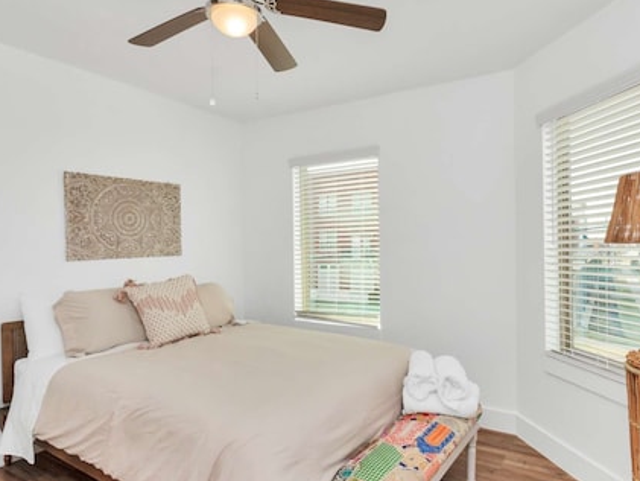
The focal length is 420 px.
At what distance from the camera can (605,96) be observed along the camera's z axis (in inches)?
85.7

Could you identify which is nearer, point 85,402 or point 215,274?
point 85,402

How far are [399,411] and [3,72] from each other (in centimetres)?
311

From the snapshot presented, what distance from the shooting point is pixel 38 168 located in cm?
290

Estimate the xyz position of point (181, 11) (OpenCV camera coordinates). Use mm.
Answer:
(-716, -1197, 2284)

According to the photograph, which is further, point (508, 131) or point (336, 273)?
point (336, 273)

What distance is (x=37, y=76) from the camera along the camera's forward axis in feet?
9.47

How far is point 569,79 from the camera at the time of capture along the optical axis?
2.45 metres

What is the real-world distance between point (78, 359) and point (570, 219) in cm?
299

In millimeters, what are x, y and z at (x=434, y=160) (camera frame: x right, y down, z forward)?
(889, -615, 3242)

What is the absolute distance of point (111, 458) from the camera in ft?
6.47

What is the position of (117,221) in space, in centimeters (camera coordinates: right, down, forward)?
(-150, -14, 328)

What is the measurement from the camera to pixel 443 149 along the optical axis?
3.20 metres

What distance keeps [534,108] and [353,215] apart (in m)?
1.62

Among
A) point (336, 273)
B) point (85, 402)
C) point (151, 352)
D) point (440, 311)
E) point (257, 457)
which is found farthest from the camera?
point (336, 273)

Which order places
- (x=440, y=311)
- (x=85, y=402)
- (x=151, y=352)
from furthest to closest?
(x=440, y=311) → (x=151, y=352) → (x=85, y=402)

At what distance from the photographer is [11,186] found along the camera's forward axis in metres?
2.78

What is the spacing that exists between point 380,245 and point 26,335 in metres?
2.49

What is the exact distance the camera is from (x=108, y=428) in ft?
6.66

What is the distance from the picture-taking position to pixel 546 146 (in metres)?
2.68

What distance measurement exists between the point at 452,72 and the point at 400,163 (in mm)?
765

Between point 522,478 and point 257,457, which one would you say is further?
point 522,478

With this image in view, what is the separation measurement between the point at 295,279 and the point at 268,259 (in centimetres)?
35
